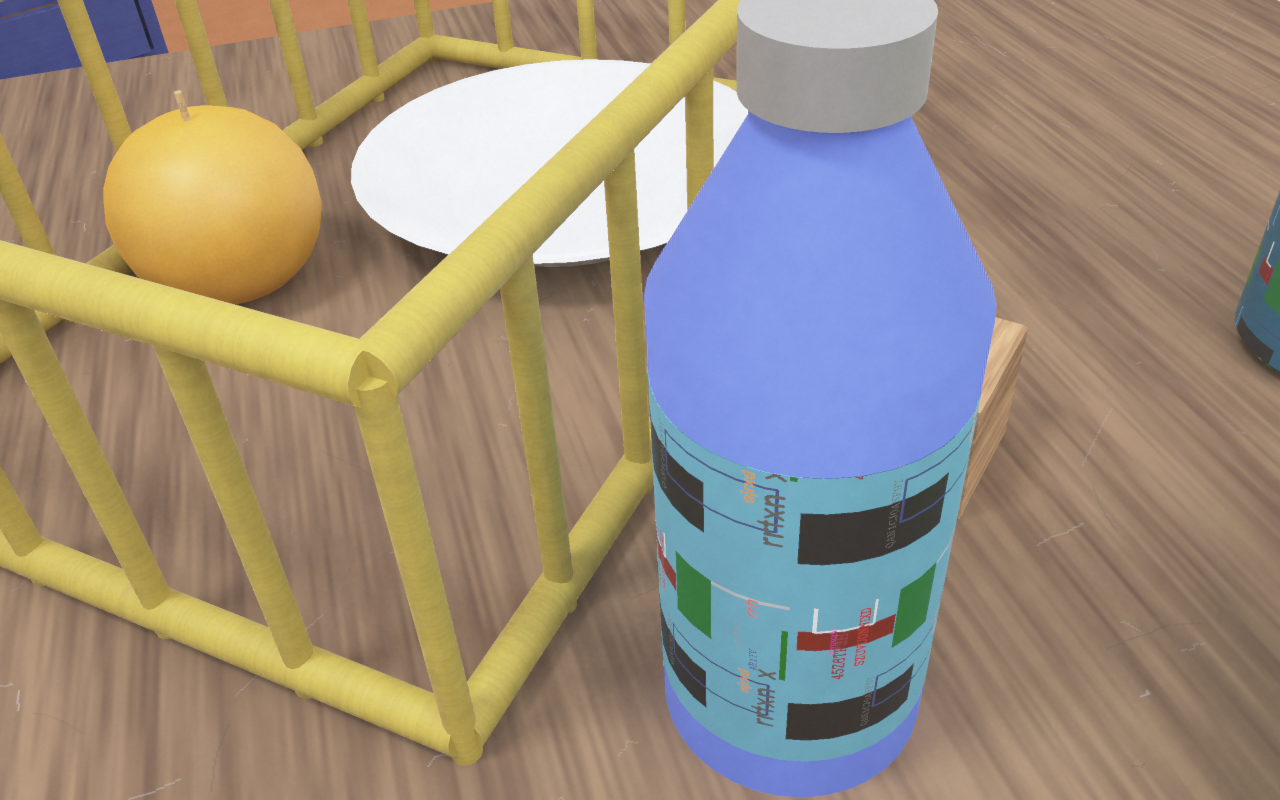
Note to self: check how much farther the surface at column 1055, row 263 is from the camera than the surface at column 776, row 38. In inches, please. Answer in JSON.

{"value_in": 9.9}

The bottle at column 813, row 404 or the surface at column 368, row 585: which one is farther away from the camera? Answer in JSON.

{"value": "surface at column 368, row 585"}

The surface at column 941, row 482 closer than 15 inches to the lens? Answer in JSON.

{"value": true}

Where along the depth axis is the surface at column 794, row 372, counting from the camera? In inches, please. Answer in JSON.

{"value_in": 7.0}

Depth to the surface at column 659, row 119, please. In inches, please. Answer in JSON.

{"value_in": 10.5}

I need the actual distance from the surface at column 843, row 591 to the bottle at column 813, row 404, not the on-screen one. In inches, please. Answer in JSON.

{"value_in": 1.8}

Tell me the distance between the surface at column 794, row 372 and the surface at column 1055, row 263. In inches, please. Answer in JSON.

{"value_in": 10.7}

